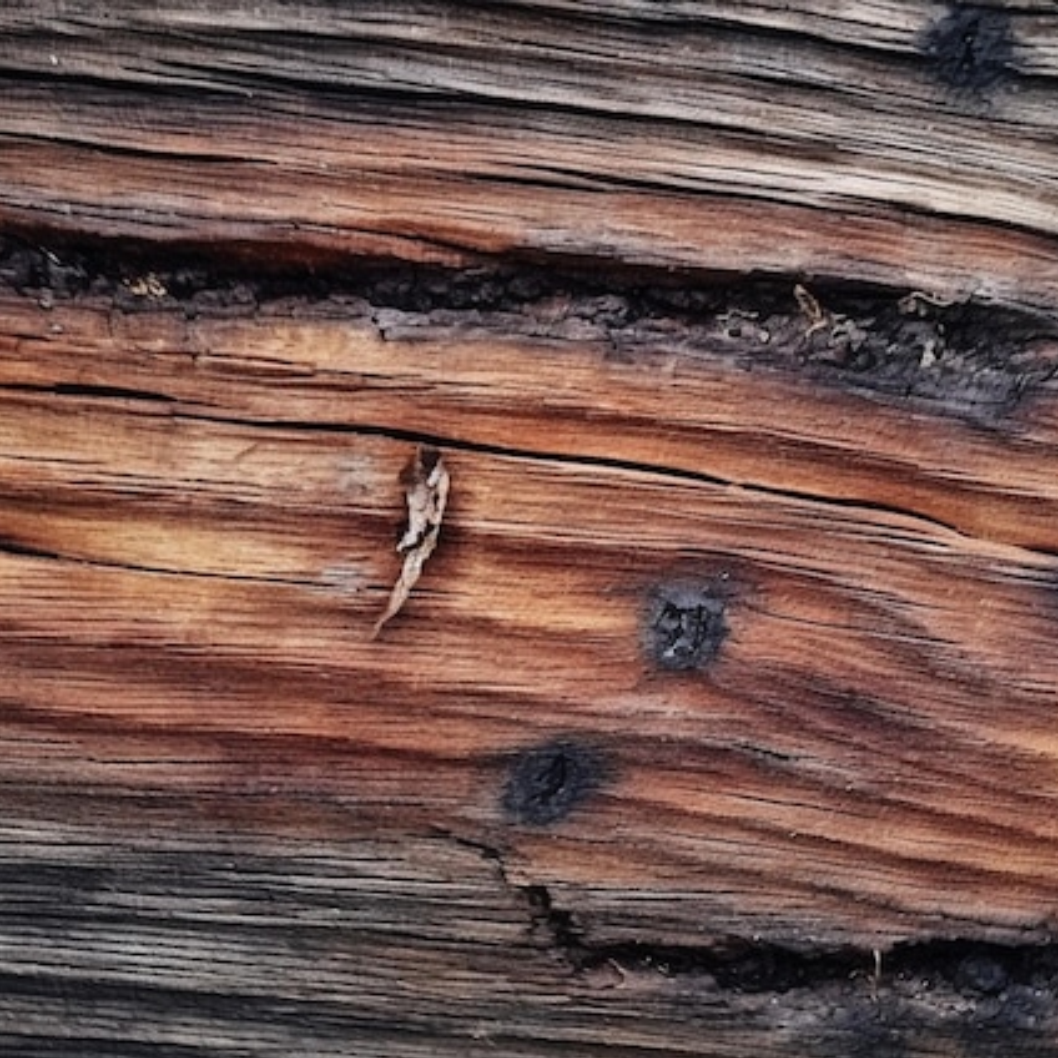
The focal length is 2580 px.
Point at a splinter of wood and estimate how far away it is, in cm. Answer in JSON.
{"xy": [417, 525], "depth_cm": 40.7}
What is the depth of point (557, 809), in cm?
42.6
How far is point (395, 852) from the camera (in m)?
0.429
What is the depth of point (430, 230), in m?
0.399
